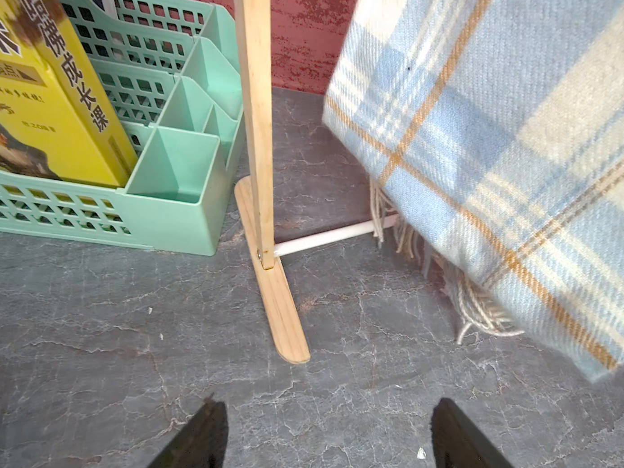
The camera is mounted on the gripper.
Is pixel (195,404) farther from the camera than pixel (562,223), or is it the other way around?
Pixel (195,404).
Is pixel (283,357) farther from the camera than pixel (614,149), or is it the other way around?
Pixel (283,357).
Is pixel (42,23) farther from the camera than pixel (598,180), or is it the other way around?
Pixel (42,23).
Distance of pixel (195,404) relative to pixel (42,23)?
28.3 cm.
